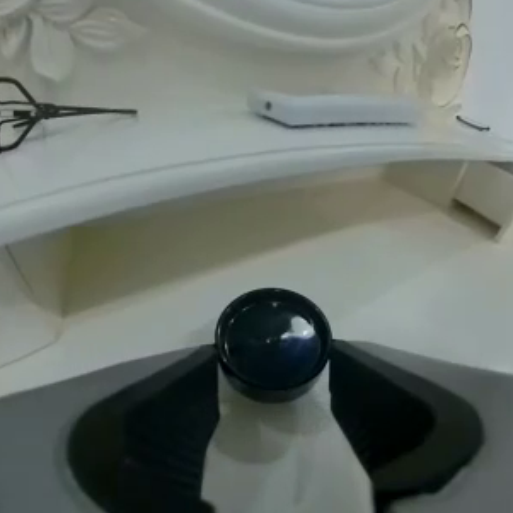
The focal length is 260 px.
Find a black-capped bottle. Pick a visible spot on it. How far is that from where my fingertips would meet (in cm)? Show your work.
Where the fingertips would meet: pixel (285, 341), depth ≈ 11.0 cm
Black-capped bottle: pixel (271, 340), depth ≈ 7.7 cm
Ahead = object depth − fingertip depth = 7.7 − 11.0 = -3.3 cm
Right of the fingertips ≈ -0.7 cm
Down from the fingertips ≈ -1.6 cm
Distance = √(ahead² + right² + down²) = √((-3.3)² + (-0.7)² + (-1.6)²) = 3.7 cm
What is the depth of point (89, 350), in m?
0.11
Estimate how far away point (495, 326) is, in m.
0.15
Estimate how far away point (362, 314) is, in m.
0.15
